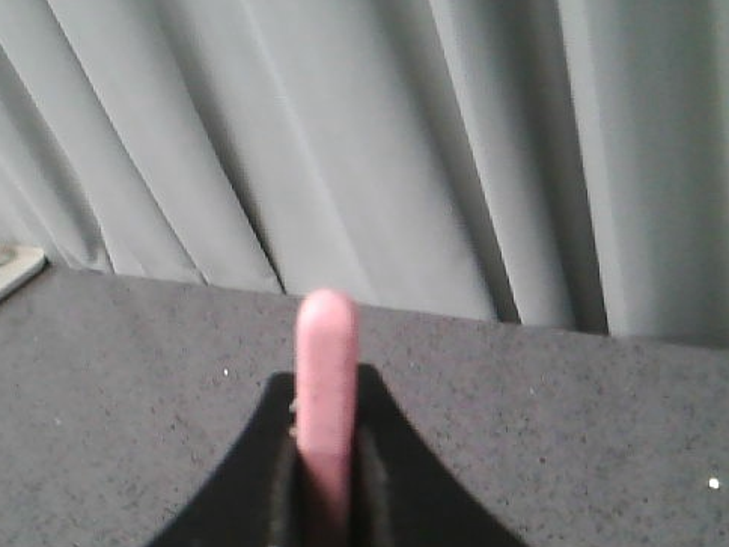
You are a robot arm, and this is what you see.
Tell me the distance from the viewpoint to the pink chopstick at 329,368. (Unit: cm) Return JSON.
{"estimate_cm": 9.0}

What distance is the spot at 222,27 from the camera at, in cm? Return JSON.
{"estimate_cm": 51.2}

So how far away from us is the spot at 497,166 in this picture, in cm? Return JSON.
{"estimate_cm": 47.1}

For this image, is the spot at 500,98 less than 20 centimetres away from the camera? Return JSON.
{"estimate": false}

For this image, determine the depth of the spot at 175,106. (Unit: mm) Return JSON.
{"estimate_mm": 563}

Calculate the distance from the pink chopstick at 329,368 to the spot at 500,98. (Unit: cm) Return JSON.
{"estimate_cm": 38.7}

